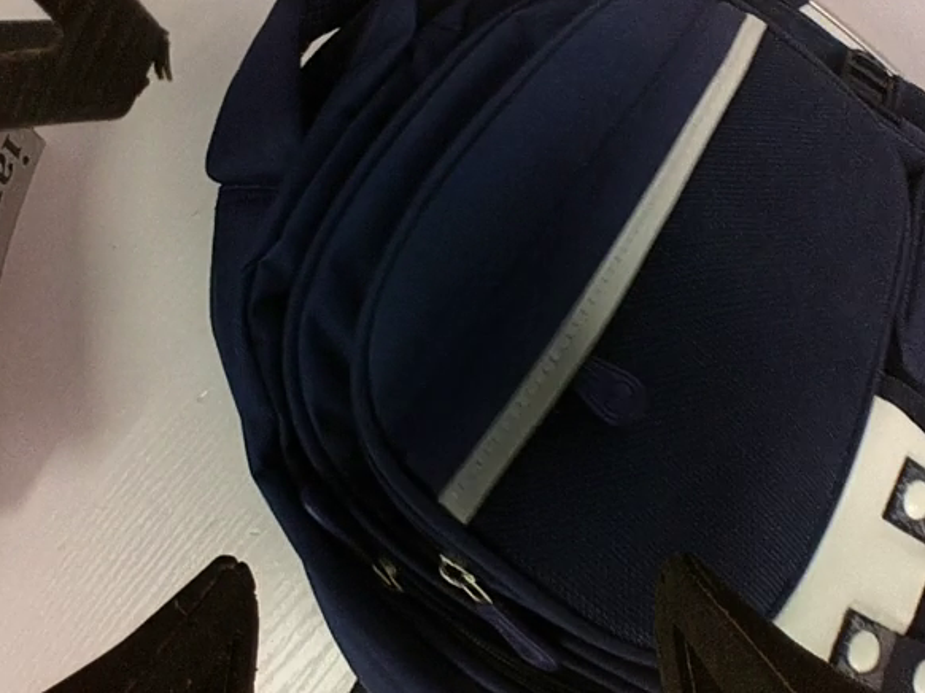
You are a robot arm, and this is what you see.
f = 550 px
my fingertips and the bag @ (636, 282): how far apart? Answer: That's about 0.091 metres.
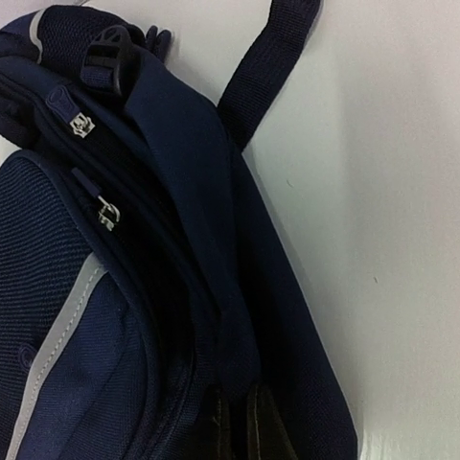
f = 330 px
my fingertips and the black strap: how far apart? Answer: That's about 0.130 metres.
